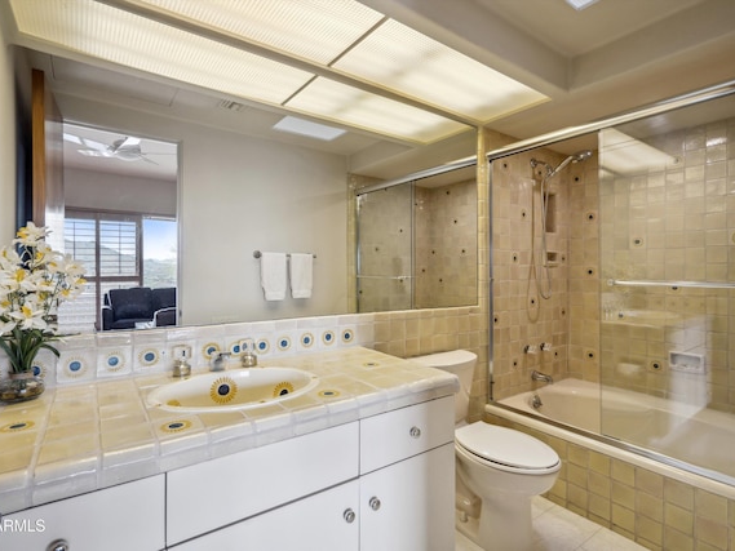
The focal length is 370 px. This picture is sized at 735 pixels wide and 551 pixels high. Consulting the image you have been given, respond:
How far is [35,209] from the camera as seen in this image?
1.19 metres

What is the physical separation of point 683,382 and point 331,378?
2.34 meters

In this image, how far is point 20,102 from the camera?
1188mm

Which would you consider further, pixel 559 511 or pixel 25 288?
pixel 559 511

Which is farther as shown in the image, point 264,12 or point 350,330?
point 350,330

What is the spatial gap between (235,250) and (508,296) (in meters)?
1.81

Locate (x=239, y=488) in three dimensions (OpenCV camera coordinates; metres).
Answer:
(-0.31, 0.52, 0.89)

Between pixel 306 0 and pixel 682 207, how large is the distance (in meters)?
2.47

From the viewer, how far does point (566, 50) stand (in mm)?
1825

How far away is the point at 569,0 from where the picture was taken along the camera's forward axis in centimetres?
150

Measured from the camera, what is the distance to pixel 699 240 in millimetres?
2250

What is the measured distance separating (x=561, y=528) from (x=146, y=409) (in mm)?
2002

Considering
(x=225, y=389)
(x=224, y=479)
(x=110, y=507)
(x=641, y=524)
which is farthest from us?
(x=641, y=524)

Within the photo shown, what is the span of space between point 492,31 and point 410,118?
1.88ft

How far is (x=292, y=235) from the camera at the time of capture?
1687 mm

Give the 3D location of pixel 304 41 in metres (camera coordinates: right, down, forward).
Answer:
(-0.26, -0.95, 1.49)

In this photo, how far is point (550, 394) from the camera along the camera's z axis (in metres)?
2.66

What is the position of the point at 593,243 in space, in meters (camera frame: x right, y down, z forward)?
(1.79, -0.25, 2.91)

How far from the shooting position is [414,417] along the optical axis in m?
1.23

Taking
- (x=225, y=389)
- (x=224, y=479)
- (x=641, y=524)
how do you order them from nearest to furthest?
(x=224, y=479) → (x=225, y=389) → (x=641, y=524)

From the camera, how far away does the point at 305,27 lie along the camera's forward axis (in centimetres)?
142

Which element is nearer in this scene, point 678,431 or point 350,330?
point 350,330

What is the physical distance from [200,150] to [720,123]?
2806mm
